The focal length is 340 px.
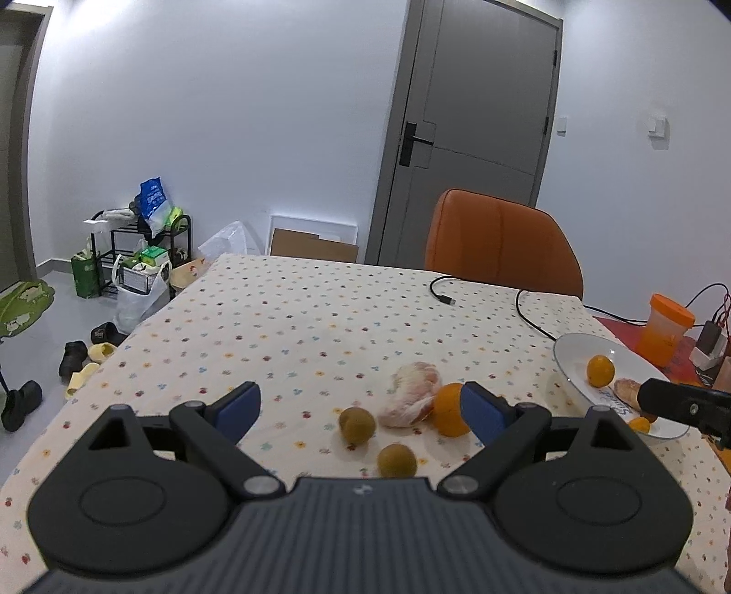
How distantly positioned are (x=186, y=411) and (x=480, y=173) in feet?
6.03

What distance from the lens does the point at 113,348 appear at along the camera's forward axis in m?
1.25

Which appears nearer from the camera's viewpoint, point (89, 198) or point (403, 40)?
point (403, 40)

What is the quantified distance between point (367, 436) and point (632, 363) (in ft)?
1.27

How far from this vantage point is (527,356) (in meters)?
0.39

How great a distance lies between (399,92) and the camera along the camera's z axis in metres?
1.45

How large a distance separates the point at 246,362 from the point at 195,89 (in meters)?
1.81

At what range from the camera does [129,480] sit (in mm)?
51

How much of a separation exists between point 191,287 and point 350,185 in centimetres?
139.5

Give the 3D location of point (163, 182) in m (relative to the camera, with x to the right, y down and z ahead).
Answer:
(-1.126, -0.698, 1.597)

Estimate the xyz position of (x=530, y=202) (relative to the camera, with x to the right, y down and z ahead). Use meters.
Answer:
(0.941, -0.577, 1.687)

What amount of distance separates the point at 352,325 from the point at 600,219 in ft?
4.32

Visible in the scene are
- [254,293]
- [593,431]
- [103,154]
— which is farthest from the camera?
[103,154]

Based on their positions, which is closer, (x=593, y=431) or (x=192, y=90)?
(x=593, y=431)

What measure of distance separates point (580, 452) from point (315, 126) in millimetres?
1762

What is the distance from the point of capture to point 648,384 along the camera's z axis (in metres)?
0.13

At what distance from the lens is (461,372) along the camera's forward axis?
34.3cm

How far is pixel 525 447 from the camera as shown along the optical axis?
2.82 inches

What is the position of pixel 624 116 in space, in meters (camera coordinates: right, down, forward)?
(1.067, -0.770, 0.911)

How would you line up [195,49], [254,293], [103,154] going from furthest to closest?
[103,154]
[195,49]
[254,293]

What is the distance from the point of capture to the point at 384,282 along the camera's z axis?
54.0 cm

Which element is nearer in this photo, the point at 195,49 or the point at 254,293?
the point at 254,293

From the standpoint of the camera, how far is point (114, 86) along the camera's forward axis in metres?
1.30
